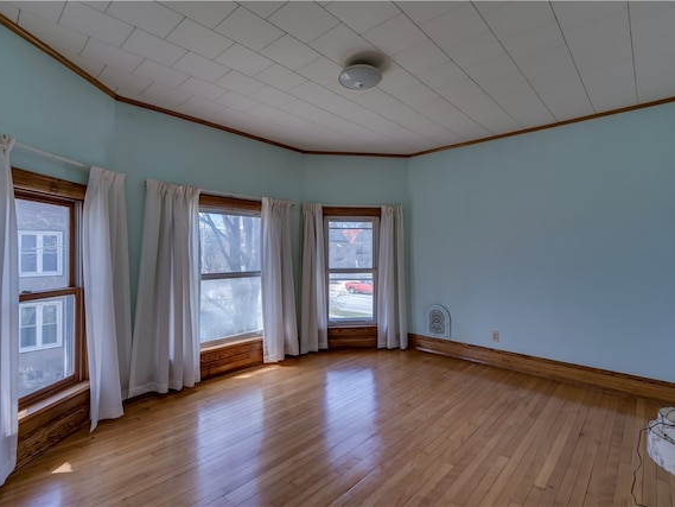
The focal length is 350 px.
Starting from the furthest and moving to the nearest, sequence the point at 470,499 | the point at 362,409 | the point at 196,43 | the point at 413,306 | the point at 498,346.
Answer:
the point at 413,306 > the point at 498,346 > the point at 362,409 > the point at 196,43 > the point at 470,499

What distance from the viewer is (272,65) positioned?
8.28ft

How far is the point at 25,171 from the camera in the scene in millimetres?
2198

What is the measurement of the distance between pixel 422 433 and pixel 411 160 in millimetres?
3414

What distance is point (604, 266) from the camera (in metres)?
3.26

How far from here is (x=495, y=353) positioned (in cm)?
398

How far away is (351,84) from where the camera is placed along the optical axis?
8.43 ft

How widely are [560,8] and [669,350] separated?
2.94m

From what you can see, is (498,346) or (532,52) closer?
(532,52)

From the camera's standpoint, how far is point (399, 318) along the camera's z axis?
465cm

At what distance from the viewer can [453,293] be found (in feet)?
14.2

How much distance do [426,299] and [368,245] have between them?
3.49 feet

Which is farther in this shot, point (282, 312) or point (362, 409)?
point (282, 312)

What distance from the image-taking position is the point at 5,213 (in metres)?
1.98

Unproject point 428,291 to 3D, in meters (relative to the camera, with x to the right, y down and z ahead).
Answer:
(1.21, 0.50, 4.57)

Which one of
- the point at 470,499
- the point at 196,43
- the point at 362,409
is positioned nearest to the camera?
the point at 470,499

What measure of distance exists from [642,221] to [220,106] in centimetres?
397

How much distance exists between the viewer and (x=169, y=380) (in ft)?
10.9

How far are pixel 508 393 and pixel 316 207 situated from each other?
297cm

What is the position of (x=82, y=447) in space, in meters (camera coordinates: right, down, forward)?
(-1.72, 1.30, 2.40)

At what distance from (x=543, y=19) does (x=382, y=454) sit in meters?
2.82

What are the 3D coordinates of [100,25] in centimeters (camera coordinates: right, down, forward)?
(-141, -135, 211)

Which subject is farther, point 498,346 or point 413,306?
point 413,306
